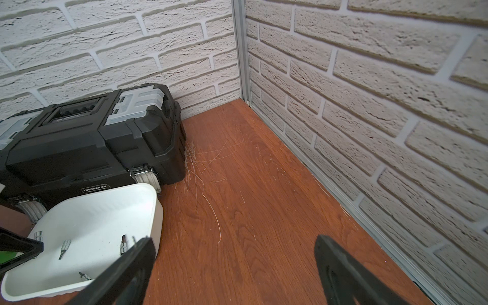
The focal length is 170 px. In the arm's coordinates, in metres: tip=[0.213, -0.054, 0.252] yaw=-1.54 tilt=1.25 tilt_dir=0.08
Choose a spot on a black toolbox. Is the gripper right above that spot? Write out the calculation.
Black toolbox: pixel (79, 147)
Where the gripper would land: (256, 303)
Offset right in the picture ≈ -0.306 m
Offset up in the picture ≈ 0.193 m
Picture right, in the arm's axes = (cos(yaw), sin(yaw)) = (cos(-1.54), sin(-1.54)) = (0.031, -1.000)
Picture up, in the arm's axes = (-sin(yaw), cos(yaw)) = (1.000, 0.031)
Move = offset right · picture right + offset up · picture up = -0.306 · (0.031, -1.000) + 0.193 · (1.000, 0.031) = (0.184, 0.312) m
New position = tip + move = (0.213, -0.054) + (0.184, 0.312) = (0.397, 0.258) m
Length of the move = √(0.184² + 0.312²) = 0.362 m
Lined up (within 0.02 m)? 0.362 ≥ 0.02, so no
